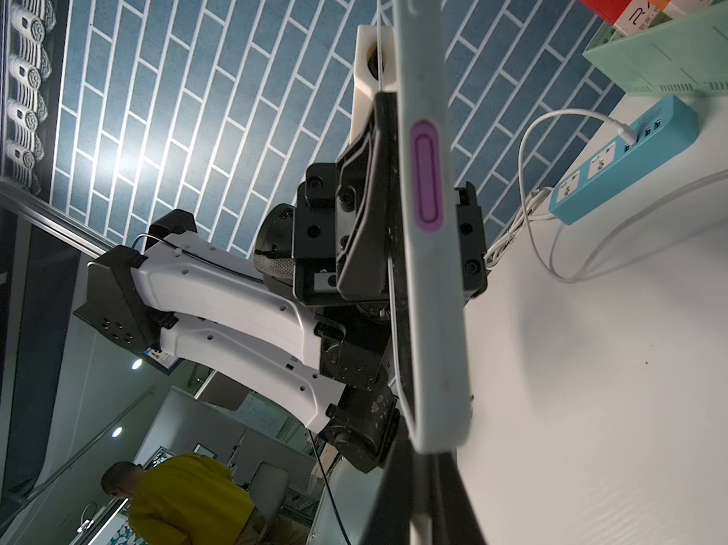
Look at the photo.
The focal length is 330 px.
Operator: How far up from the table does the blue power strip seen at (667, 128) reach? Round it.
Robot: 0.03 meters
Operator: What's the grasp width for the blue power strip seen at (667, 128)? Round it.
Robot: 0.05 meters
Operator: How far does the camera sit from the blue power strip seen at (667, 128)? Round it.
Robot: 0.30 meters
